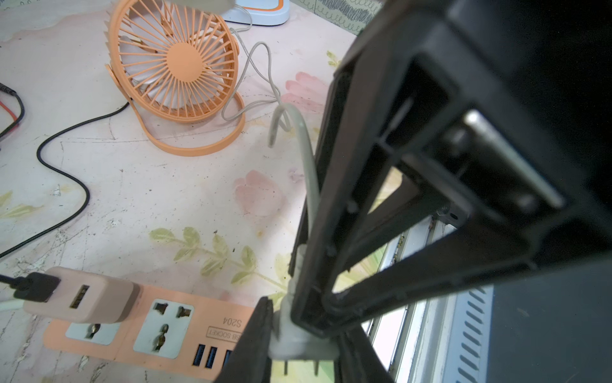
the white two-pin plug at [295, 341] to the peach USB adapter at [83, 295] straight line	154 mm.
est. distance the peach-orange power strip at [202, 311] to pixel [198, 21]	271 mm.
distance camera to the peach-orange power strip at [202, 311]	180 mm.
viewer distance to pixel [198, 21]	231 mm.
the peach USB adapter at [83, 295] depth (from camera)	137 mm.
pixel [193, 26] distance from viewpoint	227 mm.
the white two-pin plug at [295, 341] observed depth	70 mm.
